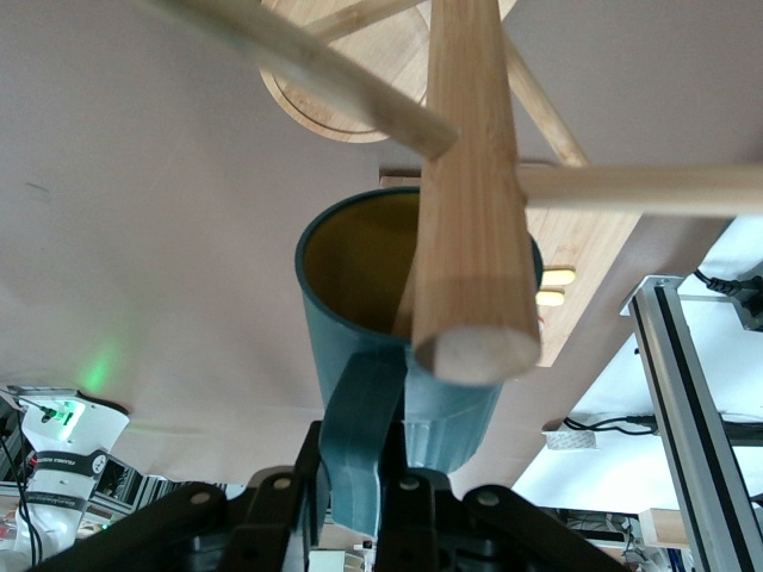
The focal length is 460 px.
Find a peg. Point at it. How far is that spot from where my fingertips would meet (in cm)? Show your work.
Where the fingertips would meet: pixel (356, 465), depth ≈ 16.4 cm
Peg: pixel (638, 190), depth ≈ 11.0 cm
Forward = object depth - fingertip depth = 11.0 - 16.4 = -5.4 cm
Right of the fingertips ≈ 7.1 cm
Down from the fingertips ≈ -8.7 cm
Total distance = √(forward² + right² + down²) = √((-5.4)² + 7.1² + (-8.7)²) = 12.5 cm
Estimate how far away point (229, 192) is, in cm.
45.5
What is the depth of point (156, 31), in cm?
33.0
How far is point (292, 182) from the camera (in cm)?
43.9
